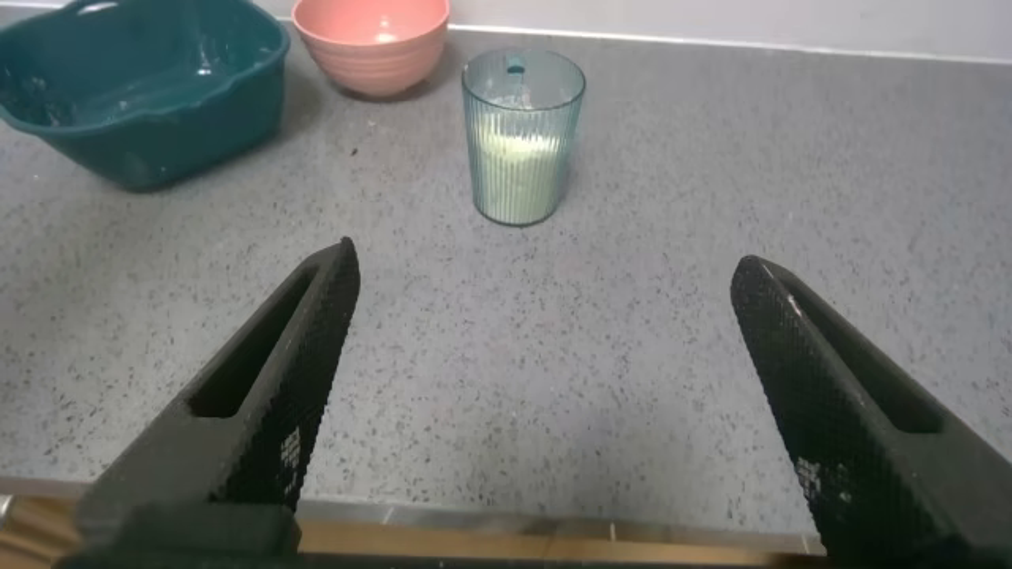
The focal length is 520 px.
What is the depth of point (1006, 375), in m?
0.333
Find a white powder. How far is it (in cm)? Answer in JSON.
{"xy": [517, 163], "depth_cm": 35.6}
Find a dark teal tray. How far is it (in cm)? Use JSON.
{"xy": [141, 87], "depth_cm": 49.1}
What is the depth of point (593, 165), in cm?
45.9
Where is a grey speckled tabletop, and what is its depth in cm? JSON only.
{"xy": [664, 316], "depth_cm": 35.5}
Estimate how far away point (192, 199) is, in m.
0.415
